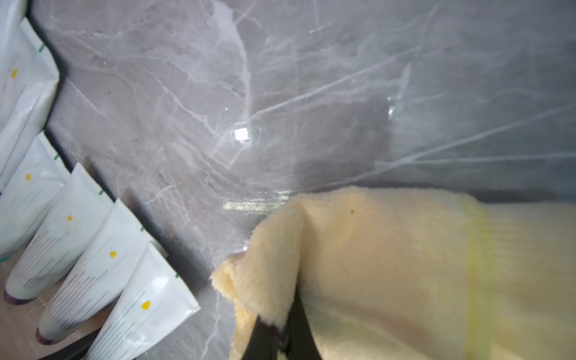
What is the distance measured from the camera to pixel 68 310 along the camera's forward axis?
161 mm

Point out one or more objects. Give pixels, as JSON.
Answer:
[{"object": "crumpled yellow fleece cloth", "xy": [389, 264]}]

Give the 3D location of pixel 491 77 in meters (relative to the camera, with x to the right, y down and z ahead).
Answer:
(0.069, -0.030, 0.067)

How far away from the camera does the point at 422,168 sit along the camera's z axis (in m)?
0.08

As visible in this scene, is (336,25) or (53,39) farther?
(53,39)

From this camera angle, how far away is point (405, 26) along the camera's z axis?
0.07 metres

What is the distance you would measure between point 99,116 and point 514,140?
0.22 metres

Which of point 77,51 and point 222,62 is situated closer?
point 222,62

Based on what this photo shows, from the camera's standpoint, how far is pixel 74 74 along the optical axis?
0.457ft

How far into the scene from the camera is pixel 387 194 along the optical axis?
78 millimetres

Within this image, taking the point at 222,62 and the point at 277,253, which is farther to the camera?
the point at 222,62

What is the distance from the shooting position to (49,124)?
0.532 ft

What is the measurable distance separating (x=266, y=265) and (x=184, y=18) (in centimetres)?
11.7

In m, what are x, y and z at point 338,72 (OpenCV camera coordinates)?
(0.023, -0.039, 0.082)

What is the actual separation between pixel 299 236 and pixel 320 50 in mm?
71

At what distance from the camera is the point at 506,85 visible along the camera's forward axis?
66mm

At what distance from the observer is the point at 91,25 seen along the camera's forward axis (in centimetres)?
12.5
